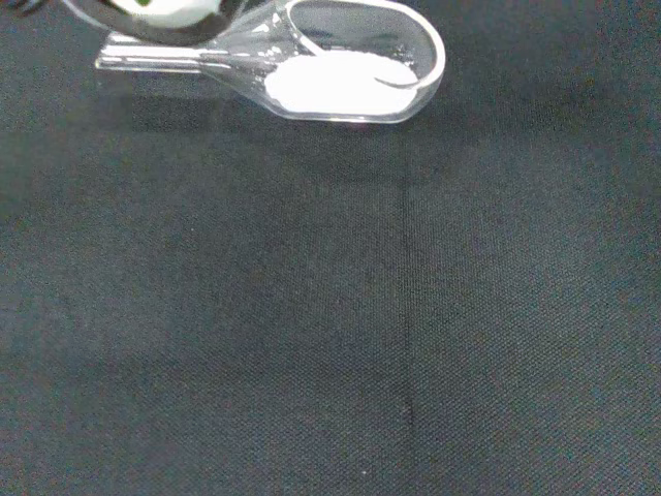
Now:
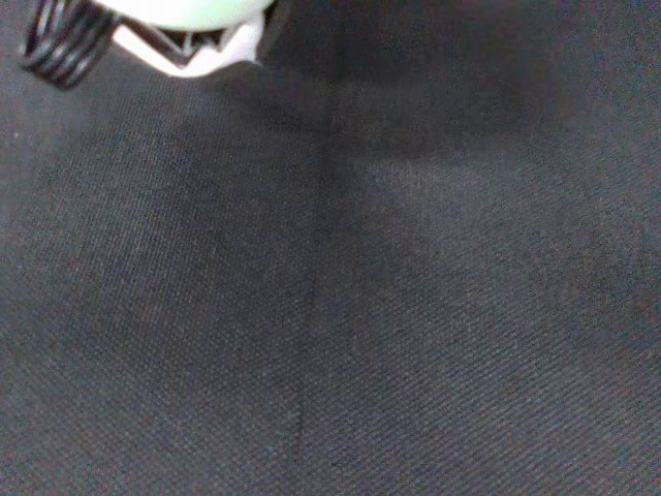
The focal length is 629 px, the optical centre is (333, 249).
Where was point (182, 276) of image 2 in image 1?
[319, 318]
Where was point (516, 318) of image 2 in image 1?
[551, 330]
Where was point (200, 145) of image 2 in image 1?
[316, 221]
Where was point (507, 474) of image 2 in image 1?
[551, 436]
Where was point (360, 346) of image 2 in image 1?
[445, 358]
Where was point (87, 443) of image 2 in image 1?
[279, 433]
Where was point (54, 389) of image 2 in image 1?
[251, 400]
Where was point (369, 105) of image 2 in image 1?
[431, 178]
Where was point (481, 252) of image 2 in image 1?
[523, 284]
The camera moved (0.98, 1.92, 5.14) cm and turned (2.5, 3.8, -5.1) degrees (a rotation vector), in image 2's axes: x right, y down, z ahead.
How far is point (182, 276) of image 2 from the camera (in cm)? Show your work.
Same point in image 1: (319, 318)
Lens distortion: small
With the camera's turn undone = (319, 318) rotated by (-2.5, -3.8, 5.1) degrees = (270, 343)
Shift in x = 270 - 182 = 88 px
Pixels from centre = 270 - 333 = -63 px
Depth = (focal length * move right - pixels from centre * move ahead) / shift = (629 * 0.98 - (-63) * 5.14) / 88 = (616.42 - (-323.82)) / 88 = 940.24 / 88 = 10.7 cm
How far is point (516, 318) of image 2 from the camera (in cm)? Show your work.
Same point in image 1: (551, 330)
Lens distortion: small
With the camera's turn undone = (551, 330) rotated by (-2.5, -3.8, 5.1) degrees = (498, 373)
Shift in y = 373 - 318 = 55 px
Pixels from centre = 373 - 249 = 124 px
Depth = (focal length * move down - pixels from centre * move ahead) / shift = (629 * 1.92 - 124 * 5.14) / 55 = (1207.68 - 637.36) / 55 = 570.32 / 55 = 10.4 cm
